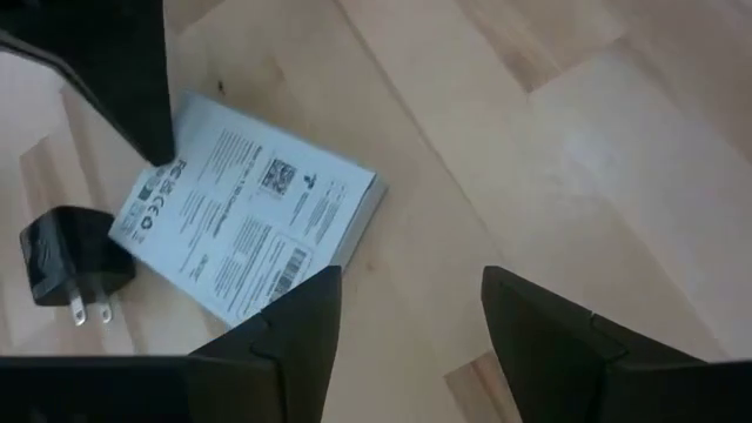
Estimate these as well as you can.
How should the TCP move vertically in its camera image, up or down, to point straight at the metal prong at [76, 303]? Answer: Down
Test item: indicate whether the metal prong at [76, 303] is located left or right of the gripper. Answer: Left
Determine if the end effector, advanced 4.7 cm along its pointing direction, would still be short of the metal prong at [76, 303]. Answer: Yes
